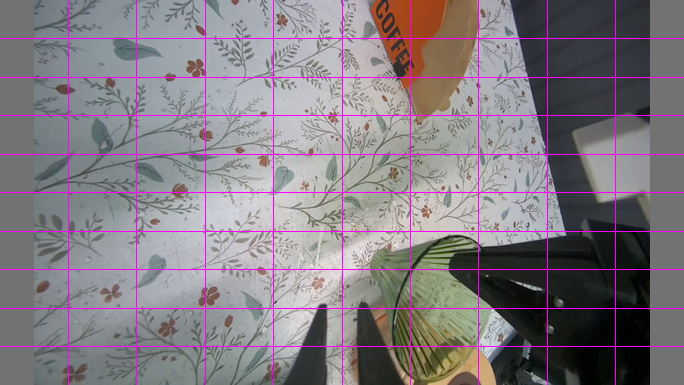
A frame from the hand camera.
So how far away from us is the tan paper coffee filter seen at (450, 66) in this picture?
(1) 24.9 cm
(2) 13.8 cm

(1)

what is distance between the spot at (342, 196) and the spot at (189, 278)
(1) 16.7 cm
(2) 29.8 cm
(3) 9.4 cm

(1)

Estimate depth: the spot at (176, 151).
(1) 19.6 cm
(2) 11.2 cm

(1)

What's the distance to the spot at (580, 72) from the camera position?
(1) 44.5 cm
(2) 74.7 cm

(1)

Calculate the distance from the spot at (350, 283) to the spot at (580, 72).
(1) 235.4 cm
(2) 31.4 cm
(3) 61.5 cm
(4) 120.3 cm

(3)

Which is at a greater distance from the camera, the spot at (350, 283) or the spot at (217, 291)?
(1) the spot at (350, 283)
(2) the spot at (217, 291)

(1)

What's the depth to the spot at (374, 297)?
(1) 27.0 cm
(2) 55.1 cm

(1)

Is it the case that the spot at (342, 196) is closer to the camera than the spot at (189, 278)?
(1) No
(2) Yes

(1)

